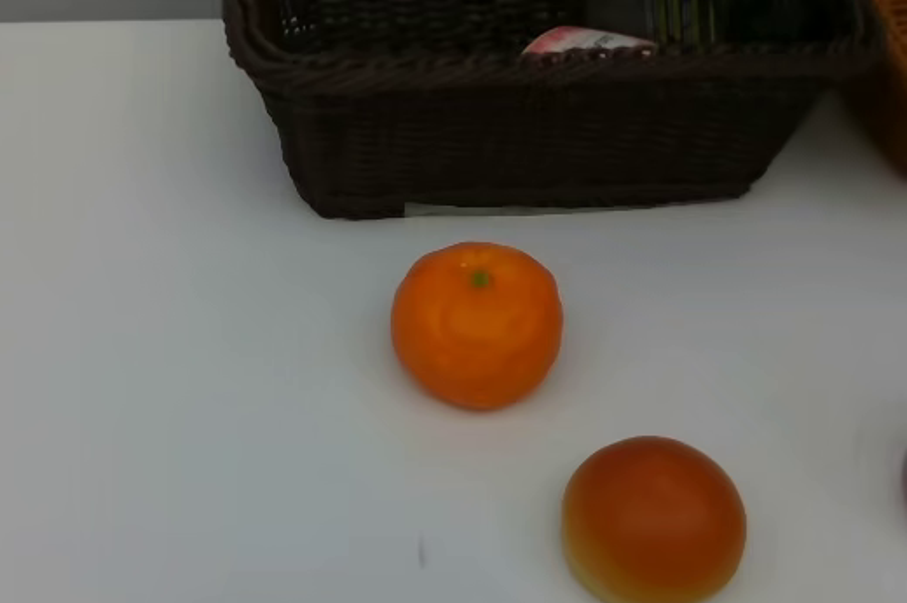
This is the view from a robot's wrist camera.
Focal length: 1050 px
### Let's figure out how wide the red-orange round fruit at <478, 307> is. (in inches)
roughly 2.7 inches

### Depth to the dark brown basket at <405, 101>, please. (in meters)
I'd say 0.440 meters.

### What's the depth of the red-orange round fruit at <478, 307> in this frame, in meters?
I'd estimate 0.414 meters.

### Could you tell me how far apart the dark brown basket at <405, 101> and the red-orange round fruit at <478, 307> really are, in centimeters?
Around 9.5 centimeters, point to point.

